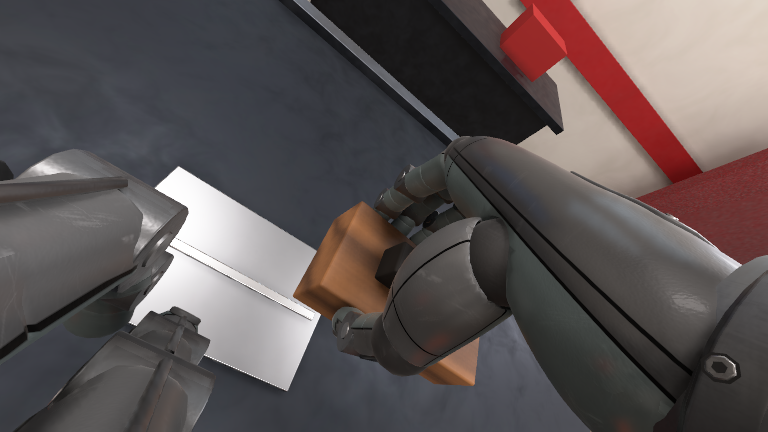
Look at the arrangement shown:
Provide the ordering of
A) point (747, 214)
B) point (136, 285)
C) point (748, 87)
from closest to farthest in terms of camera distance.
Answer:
point (136, 285)
point (748, 87)
point (747, 214)

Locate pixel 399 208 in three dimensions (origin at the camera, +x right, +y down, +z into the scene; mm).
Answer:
(11, -5, 207)

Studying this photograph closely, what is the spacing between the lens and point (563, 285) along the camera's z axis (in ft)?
0.206

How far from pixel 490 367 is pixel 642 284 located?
617 millimetres

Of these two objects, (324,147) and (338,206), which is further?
(324,147)

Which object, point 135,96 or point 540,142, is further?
point 540,142

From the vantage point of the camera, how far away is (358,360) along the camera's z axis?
1.440 ft

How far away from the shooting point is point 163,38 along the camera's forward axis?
468 mm

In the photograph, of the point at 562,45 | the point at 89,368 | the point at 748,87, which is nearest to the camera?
the point at 89,368

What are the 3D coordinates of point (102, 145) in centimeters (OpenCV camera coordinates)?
(-33.7, -8.4, 36.5)

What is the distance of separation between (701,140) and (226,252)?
3.479 metres

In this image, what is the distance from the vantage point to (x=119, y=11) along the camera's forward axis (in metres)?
0.445

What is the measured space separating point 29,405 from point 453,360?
14.07 inches

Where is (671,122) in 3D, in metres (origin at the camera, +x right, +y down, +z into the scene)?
(2.263, -0.736, 2.399)

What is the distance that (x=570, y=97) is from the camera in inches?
97.27

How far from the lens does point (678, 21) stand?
6.428 feet

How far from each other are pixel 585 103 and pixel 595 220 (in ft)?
9.919

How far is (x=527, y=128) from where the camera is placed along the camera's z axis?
1.620 m

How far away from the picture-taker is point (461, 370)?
21.5cm

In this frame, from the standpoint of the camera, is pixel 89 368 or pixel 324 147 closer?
pixel 89 368

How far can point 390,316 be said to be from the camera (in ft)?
0.356

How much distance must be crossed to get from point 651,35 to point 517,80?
1457 millimetres

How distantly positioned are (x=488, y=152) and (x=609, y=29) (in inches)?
109.45
